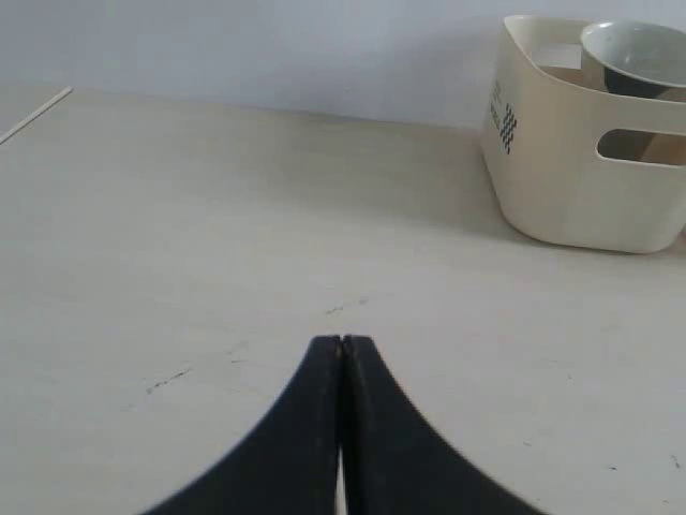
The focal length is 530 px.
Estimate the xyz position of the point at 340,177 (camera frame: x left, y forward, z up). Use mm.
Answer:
(1, 547, 58)

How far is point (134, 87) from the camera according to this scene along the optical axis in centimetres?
67.4

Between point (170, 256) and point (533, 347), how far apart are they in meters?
0.281

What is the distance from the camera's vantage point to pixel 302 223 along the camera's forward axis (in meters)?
0.473

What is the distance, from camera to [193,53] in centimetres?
64.2

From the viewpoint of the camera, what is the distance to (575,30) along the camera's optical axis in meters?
0.586

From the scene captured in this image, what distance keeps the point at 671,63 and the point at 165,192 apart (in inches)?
19.34

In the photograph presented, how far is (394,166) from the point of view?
1.883ft

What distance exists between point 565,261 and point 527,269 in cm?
4.0

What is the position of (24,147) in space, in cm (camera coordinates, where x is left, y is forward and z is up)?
(32.6, 54.9, 8.9)

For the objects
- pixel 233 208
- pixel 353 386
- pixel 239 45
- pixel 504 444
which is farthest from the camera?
pixel 239 45

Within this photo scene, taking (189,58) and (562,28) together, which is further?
(189,58)

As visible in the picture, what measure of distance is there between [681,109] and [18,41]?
70.7 centimetres

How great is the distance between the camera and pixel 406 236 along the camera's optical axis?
0.468m

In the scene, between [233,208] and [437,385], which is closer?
[437,385]

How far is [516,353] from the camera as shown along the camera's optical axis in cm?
36.3

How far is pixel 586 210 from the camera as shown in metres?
0.443

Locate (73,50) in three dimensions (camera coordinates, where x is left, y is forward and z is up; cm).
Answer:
(32.7, 65.2, 22.3)

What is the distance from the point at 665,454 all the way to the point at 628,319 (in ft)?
0.382

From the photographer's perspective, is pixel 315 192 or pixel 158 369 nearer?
pixel 158 369

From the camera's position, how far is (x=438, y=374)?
1.125 feet

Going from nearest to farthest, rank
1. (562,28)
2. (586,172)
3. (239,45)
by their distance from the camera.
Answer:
1. (586,172)
2. (562,28)
3. (239,45)

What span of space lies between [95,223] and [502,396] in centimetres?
34.9
